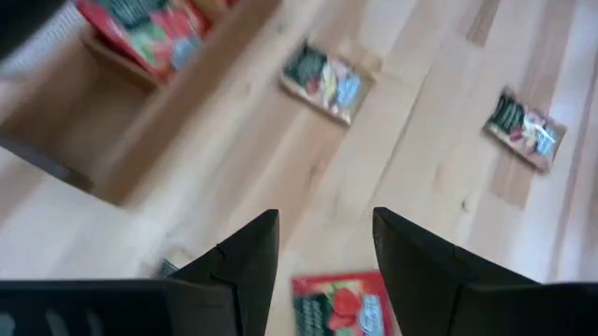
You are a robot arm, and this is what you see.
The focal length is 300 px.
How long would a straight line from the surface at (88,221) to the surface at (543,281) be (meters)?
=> Estimated: 0.37 meters.
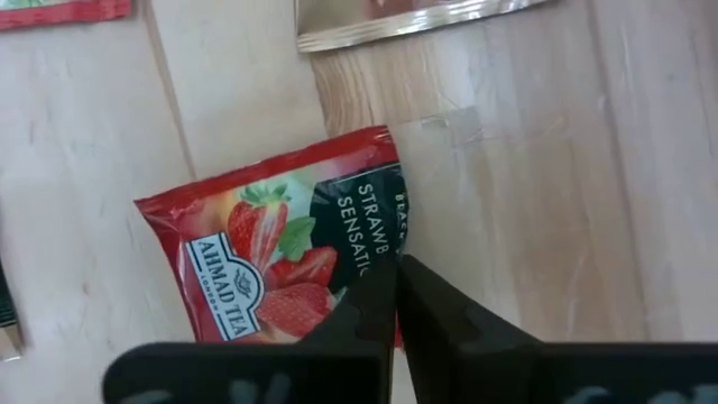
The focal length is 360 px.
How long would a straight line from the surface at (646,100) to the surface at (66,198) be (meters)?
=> Estimated: 0.18 meters.
